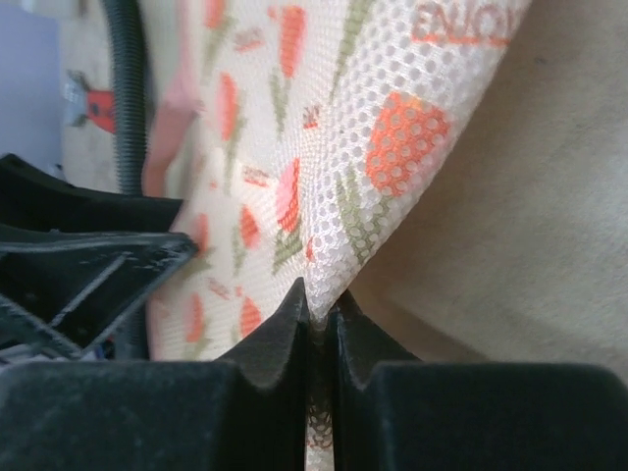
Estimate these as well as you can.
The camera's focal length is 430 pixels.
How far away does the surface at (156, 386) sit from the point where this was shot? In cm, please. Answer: 3.3 cm
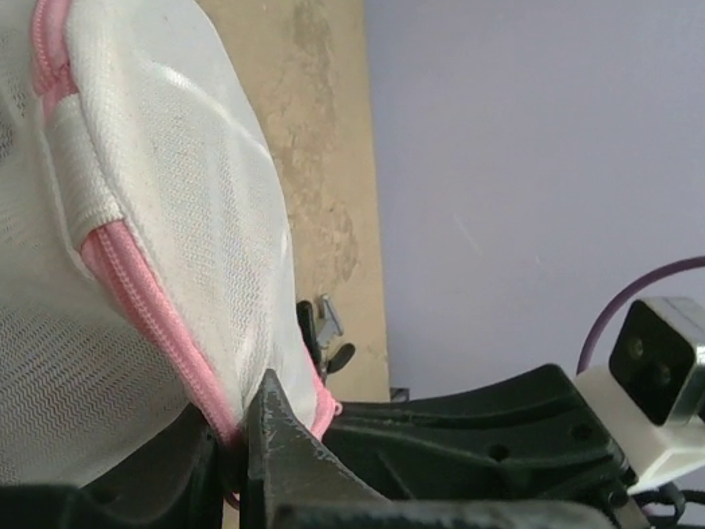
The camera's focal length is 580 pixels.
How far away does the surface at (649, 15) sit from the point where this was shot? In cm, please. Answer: 61.0 cm
